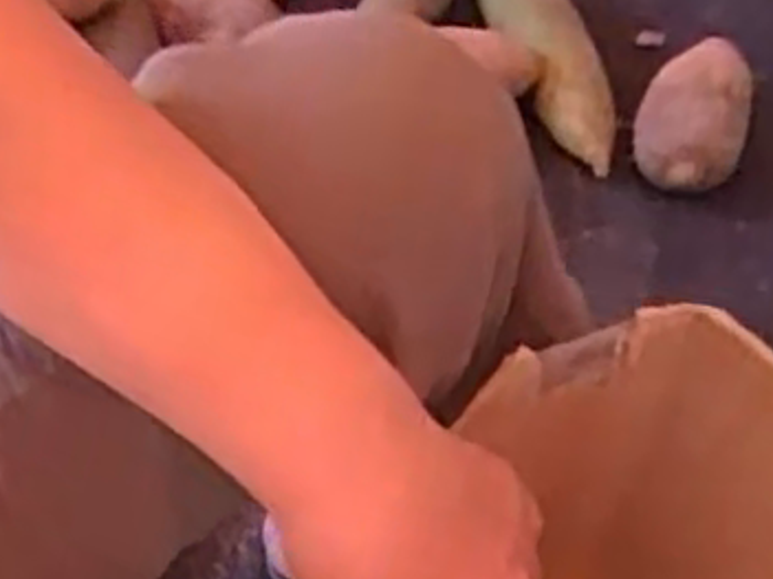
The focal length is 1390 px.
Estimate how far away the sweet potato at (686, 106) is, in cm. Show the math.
Endpoints: (701, 40), (700, 195)
True size ≈ 10.7 cm
Size in pixels = √((701 - 700)² + (195 - 40)²) = 155 px
Depth = focal length × true size / size in pixels = 1390 × 10.7 / 155 = 96.0 cm
